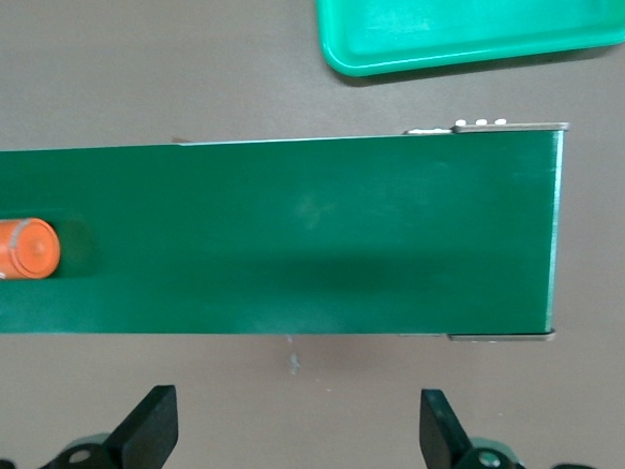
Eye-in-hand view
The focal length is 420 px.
[request] If the camera were rotated 180 degrees about its viewing axis, would the orange can @ [20, 247] appear to the right of the gripper?
[reply] Yes.
[request] If someone crossed the orange can @ [20, 247] over to the gripper's opposite side, would it move right or left as seen by the camera?
[reply] Right.
